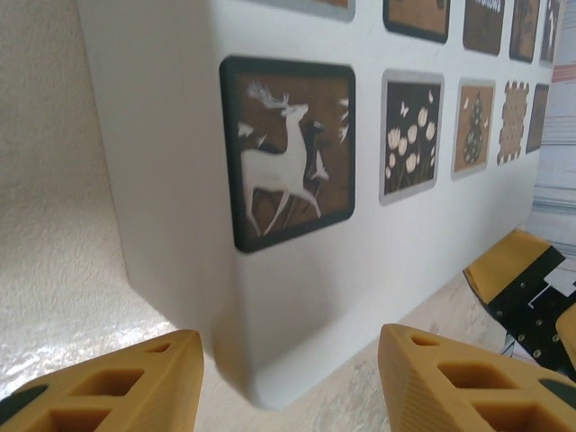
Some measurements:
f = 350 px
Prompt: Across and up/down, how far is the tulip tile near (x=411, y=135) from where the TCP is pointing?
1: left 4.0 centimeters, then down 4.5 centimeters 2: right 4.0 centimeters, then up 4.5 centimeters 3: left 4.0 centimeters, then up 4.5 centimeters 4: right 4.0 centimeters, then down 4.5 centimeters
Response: 2

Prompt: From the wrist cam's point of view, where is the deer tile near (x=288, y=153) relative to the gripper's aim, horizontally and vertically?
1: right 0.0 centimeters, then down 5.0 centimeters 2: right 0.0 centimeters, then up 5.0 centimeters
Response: 2

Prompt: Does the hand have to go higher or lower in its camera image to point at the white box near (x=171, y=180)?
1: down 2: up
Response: 2

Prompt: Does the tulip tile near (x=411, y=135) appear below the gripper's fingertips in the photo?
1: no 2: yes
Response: 1

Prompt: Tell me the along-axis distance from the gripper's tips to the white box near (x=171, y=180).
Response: 1.6 centimeters.

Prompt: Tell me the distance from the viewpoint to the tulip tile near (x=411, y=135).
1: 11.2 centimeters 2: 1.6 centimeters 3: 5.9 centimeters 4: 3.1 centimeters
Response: 1

